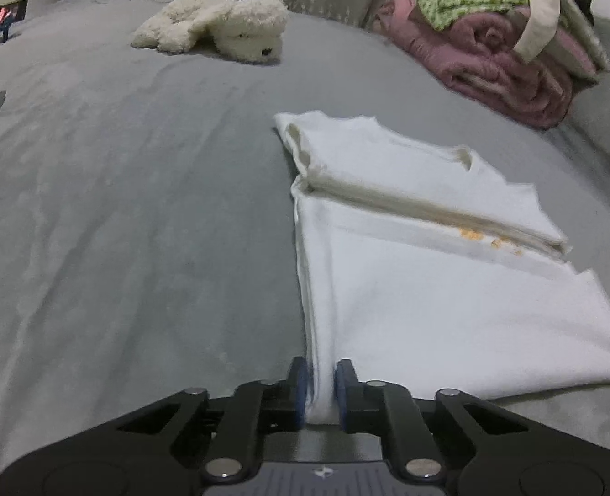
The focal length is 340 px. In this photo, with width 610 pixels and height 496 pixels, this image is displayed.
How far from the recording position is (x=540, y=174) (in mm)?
583

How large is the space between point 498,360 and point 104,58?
2.035 feet

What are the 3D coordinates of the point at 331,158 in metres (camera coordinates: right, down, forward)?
(0.023, -0.078, 0.290)

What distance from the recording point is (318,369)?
0.154 meters

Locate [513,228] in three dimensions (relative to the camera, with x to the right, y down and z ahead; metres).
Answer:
(0.221, -0.026, 0.314)

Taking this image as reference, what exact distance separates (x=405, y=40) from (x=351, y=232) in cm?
119.9

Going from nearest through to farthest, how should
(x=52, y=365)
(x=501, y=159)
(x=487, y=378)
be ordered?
(x=52, y=365) < (x=487, y=378) < (x=501, y=159)

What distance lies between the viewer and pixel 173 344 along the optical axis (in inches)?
6.13

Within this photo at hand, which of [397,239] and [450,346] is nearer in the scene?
[450,346]

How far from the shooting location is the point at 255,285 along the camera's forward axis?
0.195m

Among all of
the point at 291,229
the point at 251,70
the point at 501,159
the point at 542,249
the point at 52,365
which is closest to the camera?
the point at 52,365

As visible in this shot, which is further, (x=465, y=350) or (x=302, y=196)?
(x=302, y=196)

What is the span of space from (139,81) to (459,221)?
15.99 inches

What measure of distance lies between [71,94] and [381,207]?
379 millimetres

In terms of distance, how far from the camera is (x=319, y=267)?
0.201 meters

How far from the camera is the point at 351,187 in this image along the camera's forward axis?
265 mm

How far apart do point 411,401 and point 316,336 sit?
0.276 feet

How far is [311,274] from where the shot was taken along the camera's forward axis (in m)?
0.194

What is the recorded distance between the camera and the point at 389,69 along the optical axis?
0.756 metres

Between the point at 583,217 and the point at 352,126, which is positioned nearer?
the point at 352,126

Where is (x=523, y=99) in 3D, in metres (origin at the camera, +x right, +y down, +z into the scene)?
(0.710, -0.521, 0.885)

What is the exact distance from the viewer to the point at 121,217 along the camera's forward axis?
0.662ft

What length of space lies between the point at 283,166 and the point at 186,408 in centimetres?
24.1
